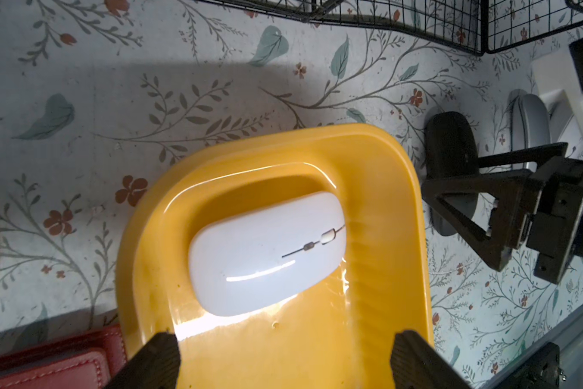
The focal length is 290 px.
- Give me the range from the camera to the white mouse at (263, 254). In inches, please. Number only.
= 6.6
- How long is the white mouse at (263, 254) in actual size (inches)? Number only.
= 4.1
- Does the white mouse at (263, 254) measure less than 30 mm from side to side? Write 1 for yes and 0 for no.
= 0
